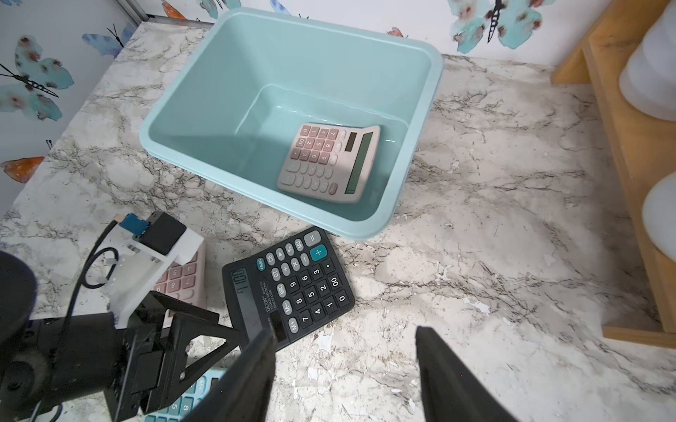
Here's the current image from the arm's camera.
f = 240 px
Sideways move to line up with the light teal storage box located at (219, 91), please. I need it in millimeters. Answer: My estimate is 167 millimeters to the left.
Relative to the claw's center line in the wrist camera, how far up or down is the light teal storage box located at (219, 91)? I need it in millimeters. Answer: About 78 millimeters up.
how far left or right do the fingers have to go to be in line with the pink calculator located at (329, 160)
I need it in millimeters. Answer: About 17 millimeters to the left, I think.
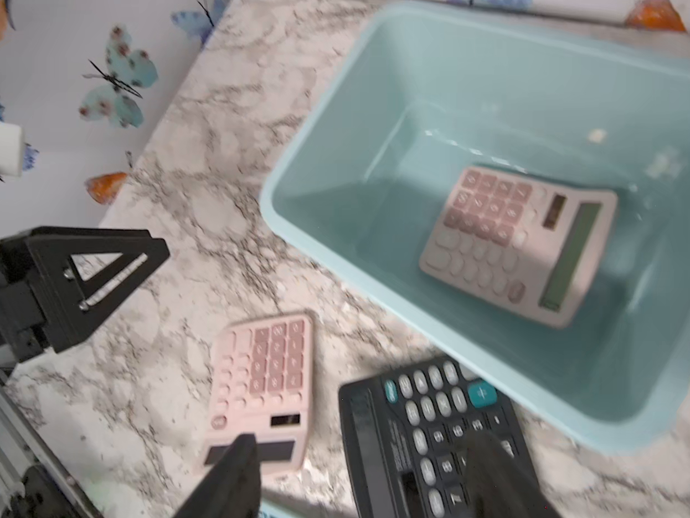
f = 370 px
Sideways move to line up with the pink calculator located at (519, 243), please. I need it in millimeters. Answer: My estimate is 149 millimeters to the right.
